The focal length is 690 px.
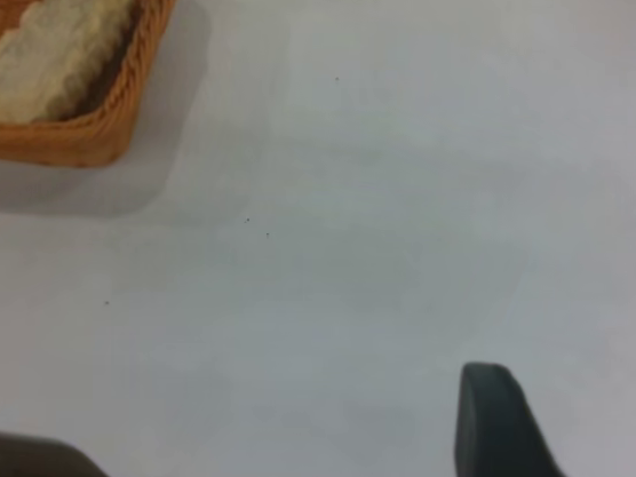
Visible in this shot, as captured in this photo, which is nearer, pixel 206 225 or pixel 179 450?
pixel 179 450

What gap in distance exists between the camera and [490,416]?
0.341 ft

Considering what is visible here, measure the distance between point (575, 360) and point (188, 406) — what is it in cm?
24.0

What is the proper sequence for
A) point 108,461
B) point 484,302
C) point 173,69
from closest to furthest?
point 108,461
point 484,302
point 173,69

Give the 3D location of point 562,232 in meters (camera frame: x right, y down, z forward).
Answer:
(0.165, -0.004, 0.478)

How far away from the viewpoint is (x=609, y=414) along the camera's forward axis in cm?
42.5

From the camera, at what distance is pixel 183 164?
19.18 inches

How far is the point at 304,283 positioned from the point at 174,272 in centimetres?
8.5

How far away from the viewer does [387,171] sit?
1.617 ft

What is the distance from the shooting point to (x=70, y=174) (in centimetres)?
47.9

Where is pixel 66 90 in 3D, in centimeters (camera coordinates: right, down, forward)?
(-16.0, -9.4, 44.5)

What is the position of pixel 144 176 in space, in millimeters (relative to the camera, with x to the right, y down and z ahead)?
(-120, -43, 481)

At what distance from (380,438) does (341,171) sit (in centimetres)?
18.5

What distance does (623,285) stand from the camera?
463mm

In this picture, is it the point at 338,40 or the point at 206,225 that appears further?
the point at 338,40

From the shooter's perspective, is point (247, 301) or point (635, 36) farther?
point (635, 36)

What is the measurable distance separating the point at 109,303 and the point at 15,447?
0.320 ft

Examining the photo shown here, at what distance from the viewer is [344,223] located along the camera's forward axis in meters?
0.47

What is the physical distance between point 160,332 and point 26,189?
141 millimetres

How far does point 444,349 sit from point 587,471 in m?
0.10

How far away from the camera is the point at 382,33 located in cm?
54.8

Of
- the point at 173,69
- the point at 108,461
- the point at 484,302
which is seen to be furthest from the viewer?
the point at 173,69

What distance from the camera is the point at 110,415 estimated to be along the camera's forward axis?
0.41 m
